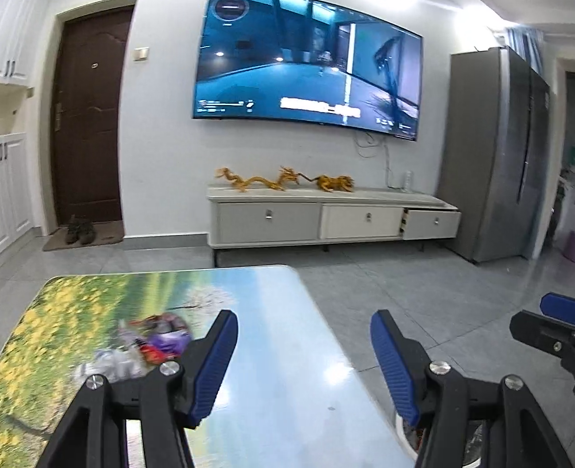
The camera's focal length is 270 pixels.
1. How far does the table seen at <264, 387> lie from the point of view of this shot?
29.1 centimeters
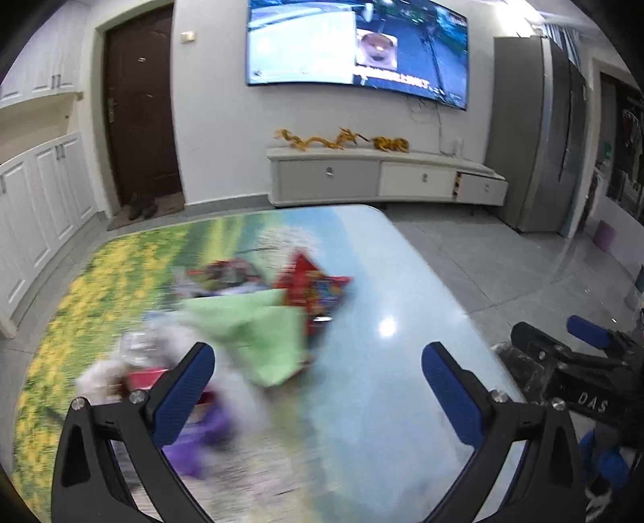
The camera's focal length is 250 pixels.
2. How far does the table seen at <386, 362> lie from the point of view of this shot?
20.1 centimeters
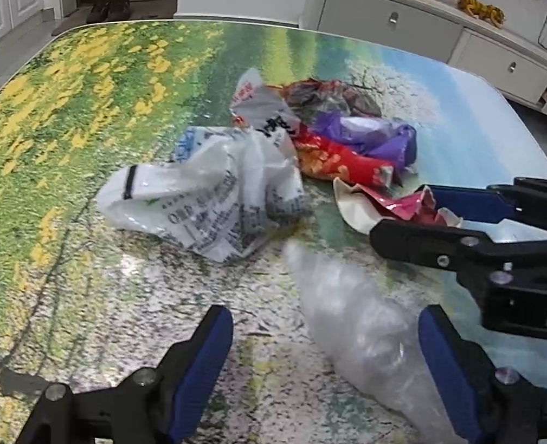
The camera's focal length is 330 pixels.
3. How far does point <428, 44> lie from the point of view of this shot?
110.0 centimeters
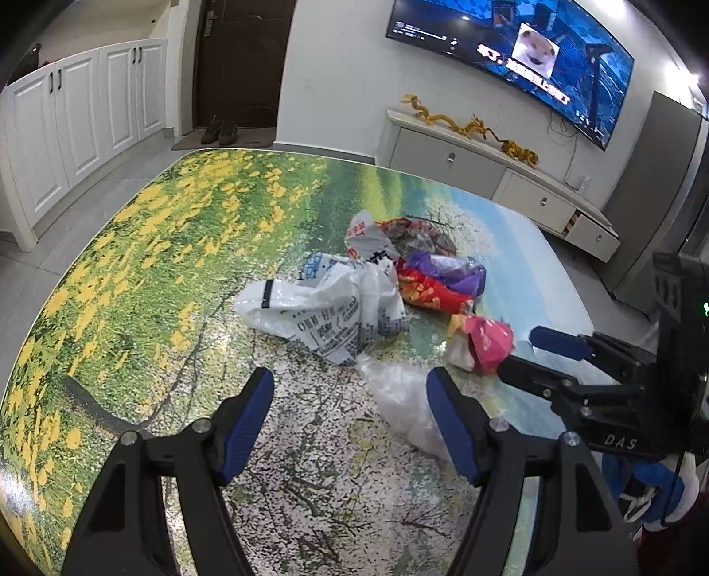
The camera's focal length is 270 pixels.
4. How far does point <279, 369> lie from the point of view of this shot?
14.7 centimeters
